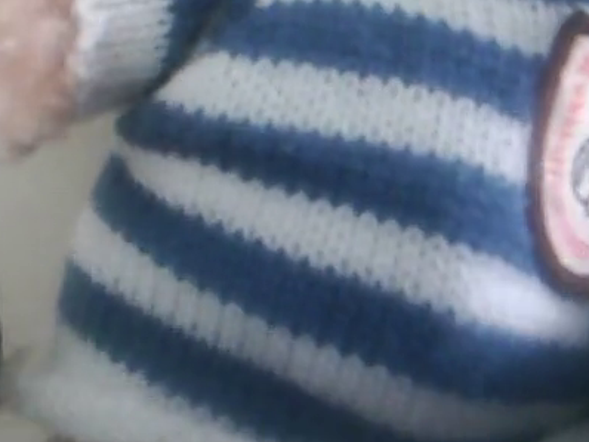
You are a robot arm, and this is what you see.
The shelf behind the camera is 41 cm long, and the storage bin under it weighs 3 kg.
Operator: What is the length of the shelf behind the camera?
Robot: 41 cm
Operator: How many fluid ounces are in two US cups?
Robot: 16 fluid ounces
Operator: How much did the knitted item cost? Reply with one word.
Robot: Unknown
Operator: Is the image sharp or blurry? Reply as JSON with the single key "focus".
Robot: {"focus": "blurry"}
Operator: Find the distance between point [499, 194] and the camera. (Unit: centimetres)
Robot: 8.2
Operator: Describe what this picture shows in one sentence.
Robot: It is a close-up of what looks like a plush toy in a blue and white striped knitted sweater, with part of a badge at the right edge.
